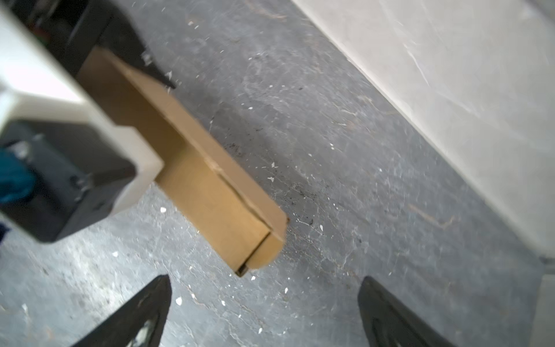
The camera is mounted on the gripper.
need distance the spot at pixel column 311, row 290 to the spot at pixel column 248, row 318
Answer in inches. about 3.8 inches
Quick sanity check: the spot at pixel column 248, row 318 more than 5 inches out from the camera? yep
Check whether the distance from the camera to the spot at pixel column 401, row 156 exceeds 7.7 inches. yep
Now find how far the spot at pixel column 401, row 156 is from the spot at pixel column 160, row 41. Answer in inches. about 20.8 inches
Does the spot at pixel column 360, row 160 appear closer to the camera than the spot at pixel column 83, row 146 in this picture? nope
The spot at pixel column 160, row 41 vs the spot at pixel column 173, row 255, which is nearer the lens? the spot at pixel column 173, row 255
